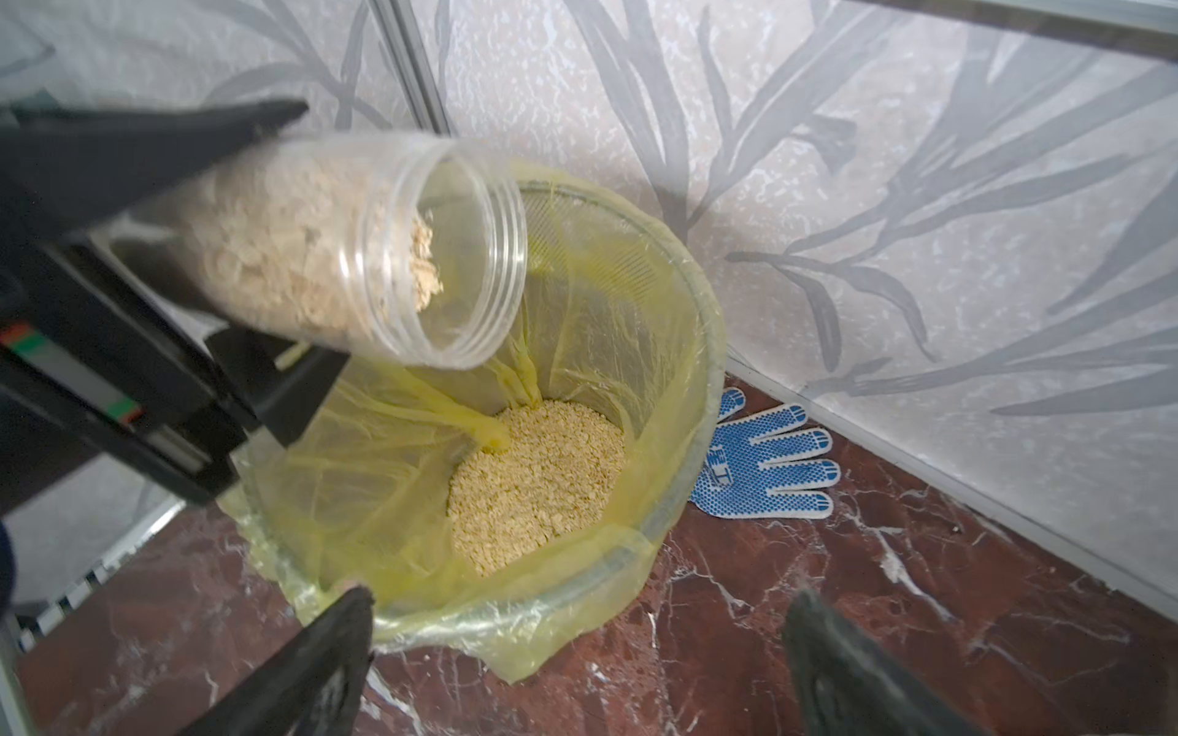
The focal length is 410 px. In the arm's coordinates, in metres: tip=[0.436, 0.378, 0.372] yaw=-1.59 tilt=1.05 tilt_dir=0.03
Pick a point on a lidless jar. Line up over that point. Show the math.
Lidless jar: at (357, 249)
Going straight down, the gripper lands at: (595, 634)
Error right in the picture ≈ -0.054 m
Error up in the picture ≈ 0.072 m
Picture right, in the arm's axes = (cos(yaw), sin(yaw)) = (cos(-1.59), sin(-1.59)) = (-0.019, -1.000)
Picture up, in the arm's axes = (-sin(yaw), cos(yaw)) = (1.000, -0.019)
Move = error right * picture right + error up * picture up = -0.054 * (-0.019, -1.000) + 0.072 * (1.000, -0.019) = (0.073, 0.053) m
Goal = tip + move = (0.436, 0.378) + (0.073, 0.053) = (0.509, 0.431) m
Distance to move = sqrt(0.073^2 + 0.053^2) = 0.090 m
Lined up before the move (within 0.02 m)? 0.090 >= 0.02, so no
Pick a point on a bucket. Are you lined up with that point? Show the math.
Bucket: at (694, 305)
Going straight down, the gripper lands at: (595, 634)
Error right in the picture ≈ 0.059 m
Error up in the picture ≈ 0.148 m
Picture right, in the arm's axes = (cos(yaw), sin(yaw)) = (cos(-1.59), sin(-1.59)) = (-0.019, -1.000)
Picture up, in the arm's axes = (-sin(yaw), cos(yaw)) = (1.000, -0.019)
Move = error right * picture right + error up * picture up = 0.059 * (-0.019, -1.000) + 0.148 * (1.000, -0.019) = (0.147, -0.062) m
Goal = tip + move = (0.436, 0.378) + (0.147, -0.062) = (0.583, 0.316) m
Distance to move = sqrt(0.147^2 + (-0.062)^2) = 0.160 m
Lined up (within 0.02 m)? 0.160 >= 0.02, so no
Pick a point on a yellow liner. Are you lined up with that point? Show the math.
Yellow liner: at (394, 486)
Going straight down, the gripper lands at: (595, 634)
Error right in the picture ≈ -0.158 m
Error up in the picture ≈ 0.096 m
Picture right, in the arm's axes = (cos(yaw), sin(yaw)) = (cos(-1.59), sin(-1.59)) = (-0.019, -1.000)
Picture up, in the arm's axes = (-sin(yaw), cos(yaw)) = (1.000, -0.019)
Move = error right * picture right + error up * picture up = -0.158 * (-0.019, -1.000) + 0.096 * (1.000, -0.019) = (0.099, 0.156) m
Goal = tip + move = (0.436, 0.378) + (0.099, 0.156) = (0.535, 0.534) m
Distance to move = sqrt(0.099^2 + 0.156^2) = 0.185 m
Lined up (within 0.02 m)? 0.185 >= 0.02, so no
